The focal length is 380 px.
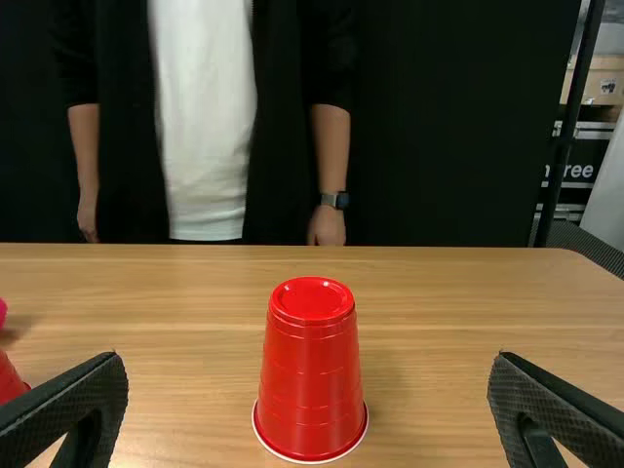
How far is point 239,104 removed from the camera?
61.9 cm

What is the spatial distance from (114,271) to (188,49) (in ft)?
1.171

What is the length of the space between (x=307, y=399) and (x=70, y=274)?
0.439 m

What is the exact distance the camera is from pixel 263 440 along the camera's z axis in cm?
29.4

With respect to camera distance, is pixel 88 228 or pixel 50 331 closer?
pixel 50 331

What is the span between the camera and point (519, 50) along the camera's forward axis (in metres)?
0.744

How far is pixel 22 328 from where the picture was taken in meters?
0.424

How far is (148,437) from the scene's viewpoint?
0.967ft

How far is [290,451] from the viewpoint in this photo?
0.928 ft

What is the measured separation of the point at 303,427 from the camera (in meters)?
0.278

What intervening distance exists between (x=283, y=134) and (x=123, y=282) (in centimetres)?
33.7

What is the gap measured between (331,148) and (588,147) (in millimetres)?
2100

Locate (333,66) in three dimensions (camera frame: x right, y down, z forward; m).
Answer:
(0.047, -0.284, 0.633)

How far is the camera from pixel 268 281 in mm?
533

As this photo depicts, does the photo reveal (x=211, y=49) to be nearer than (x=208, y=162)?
Yes

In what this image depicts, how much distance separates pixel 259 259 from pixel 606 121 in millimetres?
2385

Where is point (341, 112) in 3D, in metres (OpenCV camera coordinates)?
(0.062, -0.212, 0.652)

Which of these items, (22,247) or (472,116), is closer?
(22,247)

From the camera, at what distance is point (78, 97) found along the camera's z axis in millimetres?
646

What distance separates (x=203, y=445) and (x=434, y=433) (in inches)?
7.16

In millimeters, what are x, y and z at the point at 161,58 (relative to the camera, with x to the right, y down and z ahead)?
(-226, -278, 586)

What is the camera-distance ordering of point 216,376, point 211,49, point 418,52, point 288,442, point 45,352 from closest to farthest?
point 288,442
point 216,376
point 45,352
point 211,49
point 418,52

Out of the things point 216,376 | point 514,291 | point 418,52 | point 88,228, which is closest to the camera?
point 216,376
